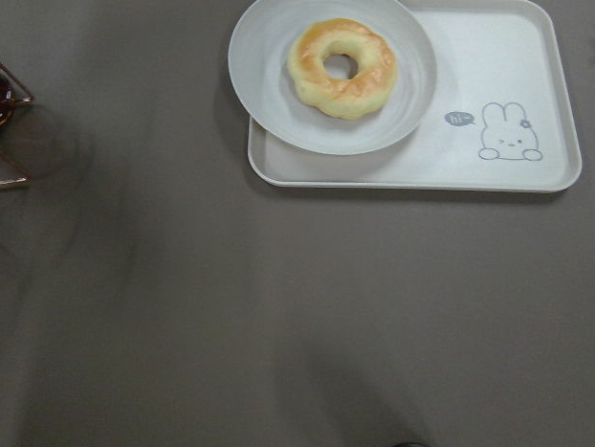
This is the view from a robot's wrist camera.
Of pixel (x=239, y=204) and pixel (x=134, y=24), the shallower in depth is pixel (x=239, y=204).
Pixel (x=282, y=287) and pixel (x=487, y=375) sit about 18 cm from each other.
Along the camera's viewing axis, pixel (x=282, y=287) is 38 cm out.
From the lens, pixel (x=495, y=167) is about 42 cm away.
